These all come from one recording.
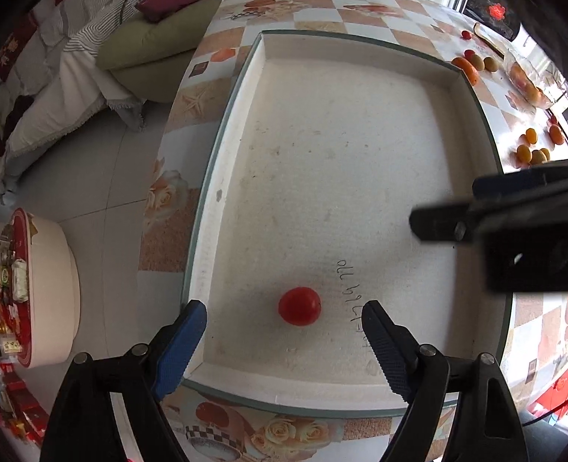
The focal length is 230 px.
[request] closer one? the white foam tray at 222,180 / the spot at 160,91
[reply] Looks like the white foam tray at 222,180.
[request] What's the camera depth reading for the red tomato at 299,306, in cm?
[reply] About 12.5 cm.
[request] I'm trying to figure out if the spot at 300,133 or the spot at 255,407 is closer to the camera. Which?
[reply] That's the spot at 255,407.
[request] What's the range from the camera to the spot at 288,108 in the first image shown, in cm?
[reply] Looks like 17.1 cm.
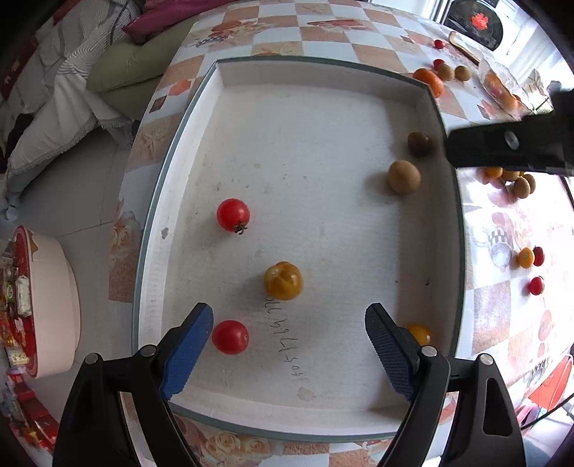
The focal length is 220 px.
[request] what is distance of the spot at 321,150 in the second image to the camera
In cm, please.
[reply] Depth: 16.2 cm.
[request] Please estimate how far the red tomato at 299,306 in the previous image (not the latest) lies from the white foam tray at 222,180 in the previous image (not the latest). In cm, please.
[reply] About 9.3 cm, straight-line.
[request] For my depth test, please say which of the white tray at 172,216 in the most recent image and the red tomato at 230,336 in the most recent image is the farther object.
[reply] That would be the white tray.
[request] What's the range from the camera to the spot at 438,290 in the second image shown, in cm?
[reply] I'd estimate 13.3 cm.
